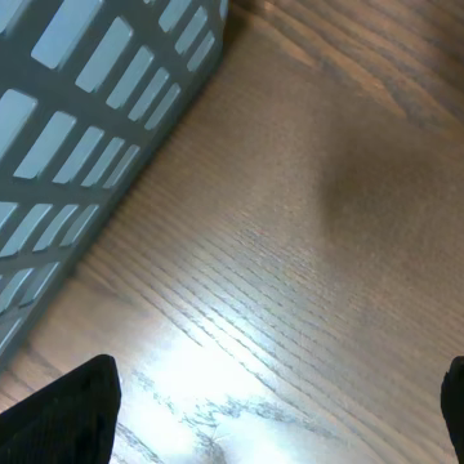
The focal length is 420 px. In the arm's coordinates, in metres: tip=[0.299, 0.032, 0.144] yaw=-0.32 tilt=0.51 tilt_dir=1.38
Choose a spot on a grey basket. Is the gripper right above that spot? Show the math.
Grey basket: pixel (26, 94)
Going straight down, the gripper lands at: (292, 301)
Offset right in the picture ≈ -0.073 m
Offset up in the picture ≈ 0.074 m
Picture right, in the arm's axes = (cos(yaw), sin(yaw)) = (cos(-0.32), sin(-0.32)) = (0.949, -0.315)
Picture up, in the arm's axes = (-sin(yaw), cos(yaw)) = (0.315, 0.949)
Move = offset right × picture right + offset up × picture up = -0.073 × (0.949, -0.315) + 0.074 × (0.315, 0.949) = (-0.046, 0.093) m
Target = tip + move = (0.299, 0.032) + (-0.046, 0.093) = (0.253, 0.125) m
Length of the move = √((-0.046)² + 0.093²) = 0.104 m
Lined up (within 0.02 m)? 0.104 ≥ 0.02, so no
